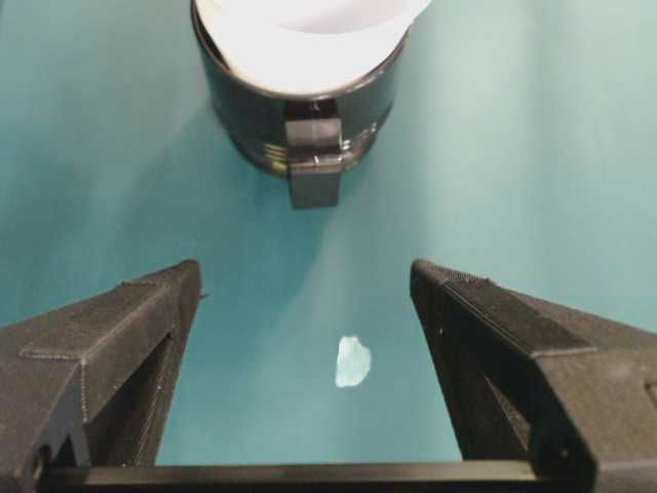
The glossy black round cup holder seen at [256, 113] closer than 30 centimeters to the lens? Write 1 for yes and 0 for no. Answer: 1
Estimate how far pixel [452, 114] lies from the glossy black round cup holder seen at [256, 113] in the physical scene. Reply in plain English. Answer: The segment joining the glossy black round cup holder seen at [256, 113] and pixel [452, 114] has a length of 10.7 centimeters.
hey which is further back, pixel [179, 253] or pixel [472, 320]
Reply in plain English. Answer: Between pixel [472, 320] and pixel [179, 253], the one that lies farther from the camera is pixel [179, 253].
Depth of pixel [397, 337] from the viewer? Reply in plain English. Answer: The z-distance from the camera to pixel [397, 337] is 23.5 centimeters.
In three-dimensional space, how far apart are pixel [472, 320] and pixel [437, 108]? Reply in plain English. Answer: distance from pixel [472, 320] to pixel [437, 108] is roughly 17.4 centimeters
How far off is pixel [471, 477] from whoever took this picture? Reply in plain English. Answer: Pixel [471, 477] sits 7.6 centimeters from the camera.
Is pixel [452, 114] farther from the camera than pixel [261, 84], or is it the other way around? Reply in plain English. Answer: From the camera's viewpoint, the farther of pixel [452, 114] and pixel [261, 84] is pixel [452, 114].
